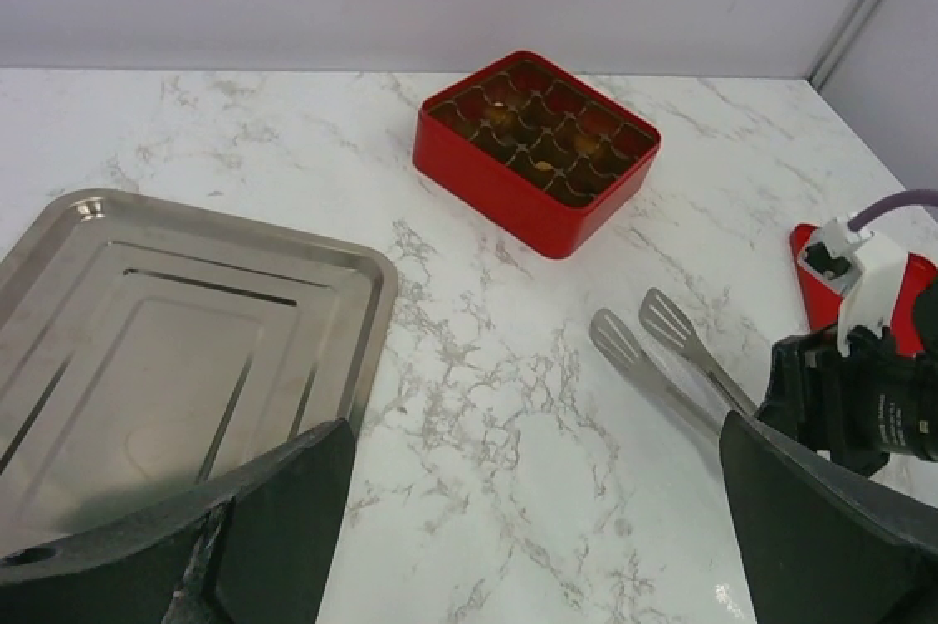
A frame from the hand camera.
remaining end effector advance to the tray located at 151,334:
21.4 cm
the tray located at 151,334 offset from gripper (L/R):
26.7 cm left
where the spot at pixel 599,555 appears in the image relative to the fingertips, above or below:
below
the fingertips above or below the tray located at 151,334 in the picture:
below
